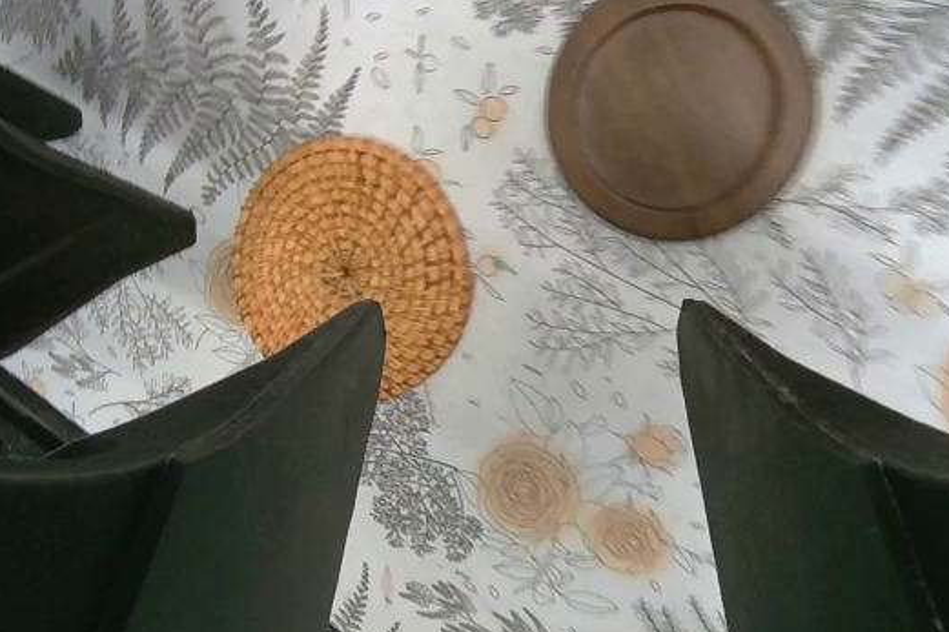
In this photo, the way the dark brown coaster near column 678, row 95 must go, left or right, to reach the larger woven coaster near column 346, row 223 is left.
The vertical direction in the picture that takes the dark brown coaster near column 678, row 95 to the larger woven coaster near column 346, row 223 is down.
